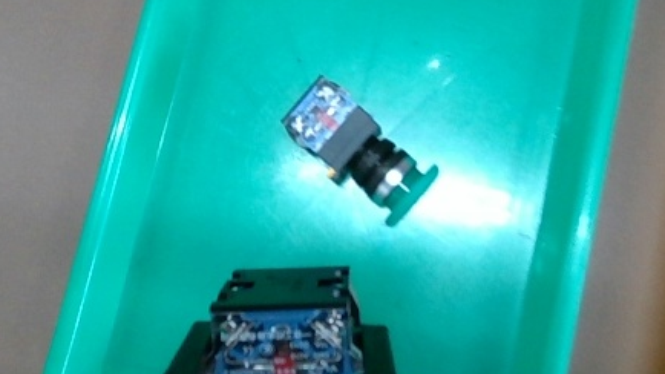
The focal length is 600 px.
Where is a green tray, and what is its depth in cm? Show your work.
Pixel: (466, 3)
Edge pixels: (115, 119), (596, 209)
Span in pixels = √((596 - 115)² + (209 - 119)²) = 489 px
Actual span ≈ 24.9 cm
Depth = focal length · actual span / span in pixels = 600 · 24.9 / 489 = 30.6 cm
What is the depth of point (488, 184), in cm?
31.6
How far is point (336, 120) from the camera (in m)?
0.298
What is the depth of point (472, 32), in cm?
32.7
